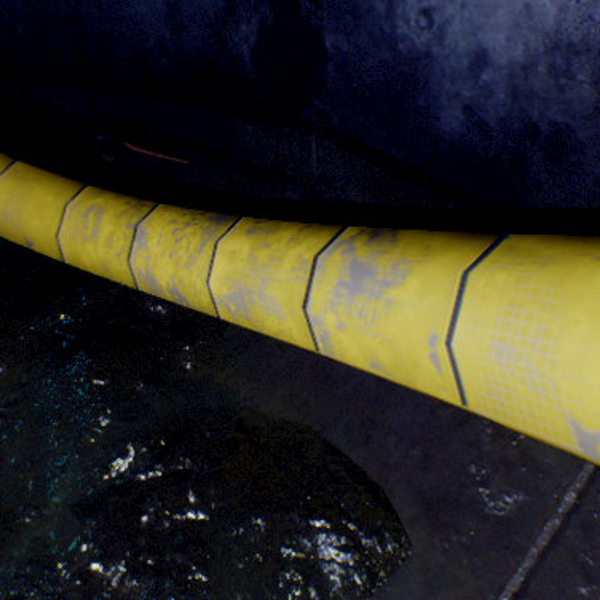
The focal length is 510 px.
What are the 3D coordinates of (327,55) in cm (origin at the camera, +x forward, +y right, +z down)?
(215, 12, -107)

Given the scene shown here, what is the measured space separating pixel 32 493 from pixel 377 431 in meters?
1.09

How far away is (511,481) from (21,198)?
2.17 meters

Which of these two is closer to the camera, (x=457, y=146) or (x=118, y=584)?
(x=118, y=584)

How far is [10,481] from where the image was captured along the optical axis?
1.63 metres

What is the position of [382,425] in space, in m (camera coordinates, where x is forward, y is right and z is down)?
(1.68, 0.24, 0.37)

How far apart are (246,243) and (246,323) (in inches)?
10.7

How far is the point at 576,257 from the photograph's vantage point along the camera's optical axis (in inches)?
38.9

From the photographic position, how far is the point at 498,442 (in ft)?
5.01

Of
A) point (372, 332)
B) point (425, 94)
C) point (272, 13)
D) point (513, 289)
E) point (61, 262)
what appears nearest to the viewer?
point (513, 289)

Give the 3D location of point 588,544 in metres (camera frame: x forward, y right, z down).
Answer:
(1.34, 0.63, 0.54)

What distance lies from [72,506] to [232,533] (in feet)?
1.68

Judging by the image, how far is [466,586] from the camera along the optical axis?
1.38 m

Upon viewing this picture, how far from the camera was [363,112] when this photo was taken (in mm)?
2120

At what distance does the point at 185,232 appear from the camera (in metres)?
1.87

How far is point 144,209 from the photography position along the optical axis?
6.73ft

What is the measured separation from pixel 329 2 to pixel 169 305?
141cm

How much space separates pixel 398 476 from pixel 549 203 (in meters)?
0.90

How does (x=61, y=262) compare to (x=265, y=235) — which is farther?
(x=61, y=262)

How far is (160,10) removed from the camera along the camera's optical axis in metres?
2.75

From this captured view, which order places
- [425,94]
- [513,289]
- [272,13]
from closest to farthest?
[513,289]
[425,94]
[272,13]

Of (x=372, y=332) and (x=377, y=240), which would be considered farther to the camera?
(x=377, y=240)

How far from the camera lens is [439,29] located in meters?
1.61
